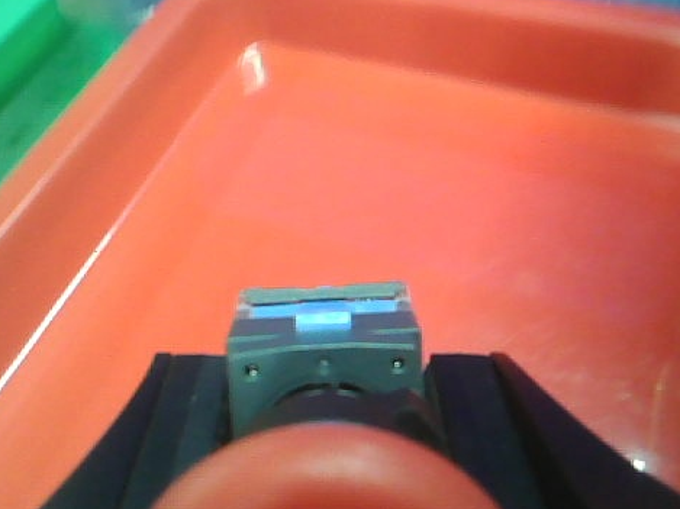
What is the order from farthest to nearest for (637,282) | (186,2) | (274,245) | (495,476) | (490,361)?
(186,2) → (274,245) → (637,282) → (490,361) → (495,476)

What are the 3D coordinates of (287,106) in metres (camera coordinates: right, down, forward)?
(-0.020, -0.057, 0.274)

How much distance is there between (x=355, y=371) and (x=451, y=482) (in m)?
0.040

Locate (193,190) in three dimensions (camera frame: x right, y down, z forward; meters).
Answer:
(-0.053, -0.023, 0.256)

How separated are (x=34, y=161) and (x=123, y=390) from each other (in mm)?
79

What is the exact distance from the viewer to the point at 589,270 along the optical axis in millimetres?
222

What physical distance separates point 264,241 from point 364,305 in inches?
4.98

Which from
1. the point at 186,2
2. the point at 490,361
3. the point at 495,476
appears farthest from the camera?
the point at 186,2

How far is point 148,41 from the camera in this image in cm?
25.8

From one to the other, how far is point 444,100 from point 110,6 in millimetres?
169

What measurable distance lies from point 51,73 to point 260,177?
0.381ft

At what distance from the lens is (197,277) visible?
0.770ft

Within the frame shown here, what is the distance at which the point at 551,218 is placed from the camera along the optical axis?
234mm

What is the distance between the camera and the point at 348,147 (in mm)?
260

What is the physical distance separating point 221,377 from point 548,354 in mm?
125

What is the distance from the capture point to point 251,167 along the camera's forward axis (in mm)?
259

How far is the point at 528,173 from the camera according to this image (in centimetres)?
24.4

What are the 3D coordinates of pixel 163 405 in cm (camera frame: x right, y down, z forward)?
(-2.5, 2.1, 10.3)

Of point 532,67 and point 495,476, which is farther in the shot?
point 532,67

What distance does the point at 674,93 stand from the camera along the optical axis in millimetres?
241

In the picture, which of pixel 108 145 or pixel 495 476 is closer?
pixel 495 476

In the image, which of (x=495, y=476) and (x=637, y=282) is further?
(x=637, y=282)

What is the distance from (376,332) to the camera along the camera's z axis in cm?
10.9
